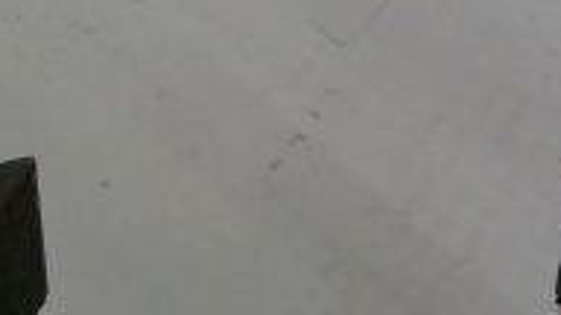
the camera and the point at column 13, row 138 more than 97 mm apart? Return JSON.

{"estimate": true}

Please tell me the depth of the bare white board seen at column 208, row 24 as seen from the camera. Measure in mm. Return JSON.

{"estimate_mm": 218}

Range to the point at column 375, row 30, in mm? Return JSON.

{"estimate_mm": 215}

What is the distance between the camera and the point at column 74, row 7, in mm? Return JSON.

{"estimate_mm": 221}

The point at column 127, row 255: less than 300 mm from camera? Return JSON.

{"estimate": true}

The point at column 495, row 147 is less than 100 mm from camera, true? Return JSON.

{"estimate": false}

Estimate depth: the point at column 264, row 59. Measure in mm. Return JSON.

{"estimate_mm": 215}

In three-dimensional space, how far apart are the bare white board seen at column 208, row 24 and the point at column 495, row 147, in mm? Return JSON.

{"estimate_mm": 103}

